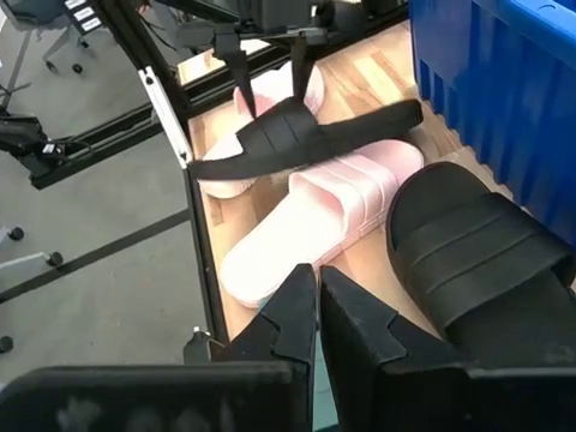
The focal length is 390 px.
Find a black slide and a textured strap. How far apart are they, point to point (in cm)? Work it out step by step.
Black slide: pixel (285, 139), depth ≈ 39.0 cm
Textured strap: pixel (483, 247), depth ≈ 27.3 cm
Gap across the image ≈ 17.0 cm
Depth gap = 39.0 - 27.3 = 11.7 cm
Distance = √(gap across the image² + depth gap²) = √(17.0² + 11.7²) = 20.6 cm
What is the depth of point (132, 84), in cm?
246.8
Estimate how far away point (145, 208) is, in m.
1.792
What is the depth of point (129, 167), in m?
2.018
